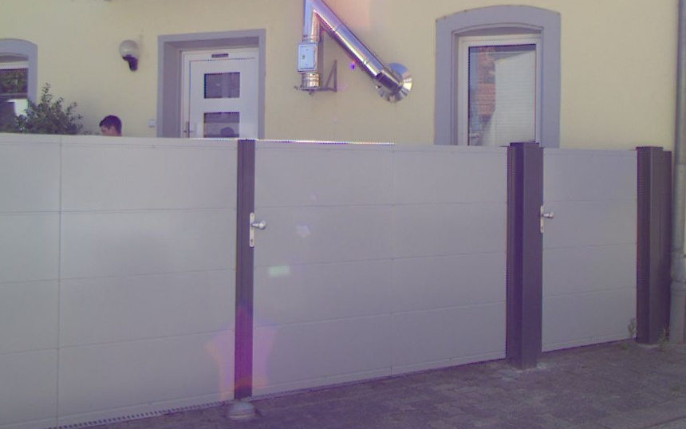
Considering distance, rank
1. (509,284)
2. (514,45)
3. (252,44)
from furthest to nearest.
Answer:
(252,44) → (514,45) → (509,284)

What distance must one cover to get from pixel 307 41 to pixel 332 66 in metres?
0.47

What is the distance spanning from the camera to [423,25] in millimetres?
7467

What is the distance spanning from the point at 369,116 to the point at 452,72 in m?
0.90

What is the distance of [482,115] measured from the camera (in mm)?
7594

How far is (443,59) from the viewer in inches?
292

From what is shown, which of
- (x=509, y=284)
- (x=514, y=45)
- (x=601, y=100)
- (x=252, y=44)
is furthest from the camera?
(x=252, y=44)

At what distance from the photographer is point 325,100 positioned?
782cm

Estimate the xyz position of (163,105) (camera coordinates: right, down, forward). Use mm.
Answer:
(-1990, -1160, 8605)

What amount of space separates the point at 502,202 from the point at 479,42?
2.32 m

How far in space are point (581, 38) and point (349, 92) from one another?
2.23m

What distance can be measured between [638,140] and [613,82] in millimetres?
645

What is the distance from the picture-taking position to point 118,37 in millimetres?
8620

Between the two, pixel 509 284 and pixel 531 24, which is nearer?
pixel 509 284

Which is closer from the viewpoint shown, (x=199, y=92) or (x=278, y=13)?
(x=278, y=13)

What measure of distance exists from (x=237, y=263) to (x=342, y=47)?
3745 mm

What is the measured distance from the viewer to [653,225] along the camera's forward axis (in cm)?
675

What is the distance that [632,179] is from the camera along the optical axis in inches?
262

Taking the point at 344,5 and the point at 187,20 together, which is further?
the point at 187,20

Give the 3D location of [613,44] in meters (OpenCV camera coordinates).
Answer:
(2.38, -1.44, 6.88)

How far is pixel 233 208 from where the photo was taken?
4678mm

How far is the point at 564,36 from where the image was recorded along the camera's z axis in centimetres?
702

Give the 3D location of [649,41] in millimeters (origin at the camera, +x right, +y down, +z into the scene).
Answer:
(2646, -1441, 6755)
